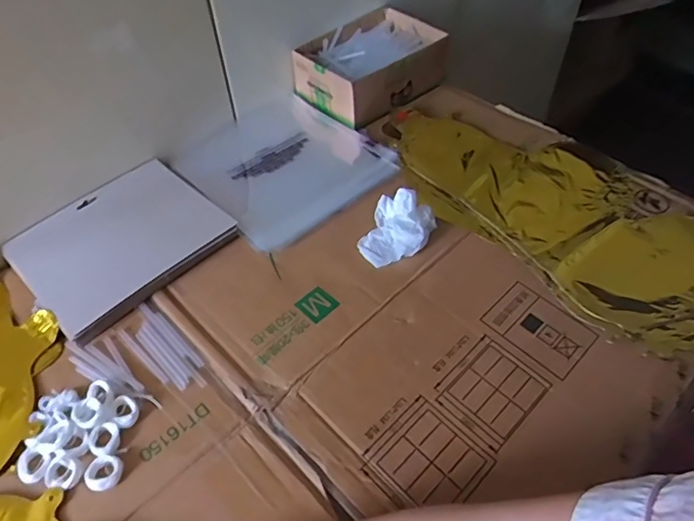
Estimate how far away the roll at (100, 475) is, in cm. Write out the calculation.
Endpoints: (84, 473), (122, 473)
Physical span ~ 3.1 cm
Span in pixels = 122 - 84 = 38 px
Focal length ~ 520 px
Distance = focal length * physical span / span in pixels = 520 * 3.1 / 38 = 42.4 cm
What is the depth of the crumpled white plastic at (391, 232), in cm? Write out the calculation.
Endpoints: (415, 192), (373, 265)
Physical span ~ 9.2 cm
Span in pixels = sqrt((415 - 373)**2 + (265 - 192)**2) = 84 px
Distance = focal length * physical span / span in pixels = 520 * 9.2 / 84 = 57.0 cm
